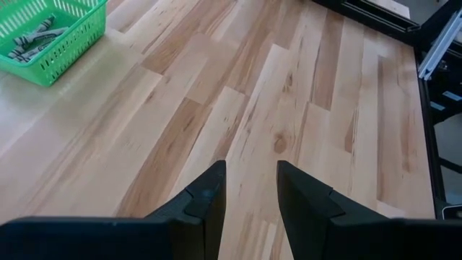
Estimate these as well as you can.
<question>hmm, the green bin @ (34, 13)... left of my hand or right?</question>
<answer>left</answer>
<question>Quick one: in the hand's frame, is the green bin up or down from the tool line, and how far? Roughly is fine.</question>
<answer>Estimate: 4 inches up.</answer>
<question>how far away is the green bin from the camera in this shot
Roughly is fine.</question>
<answer>13 inches from the camera.</answer>
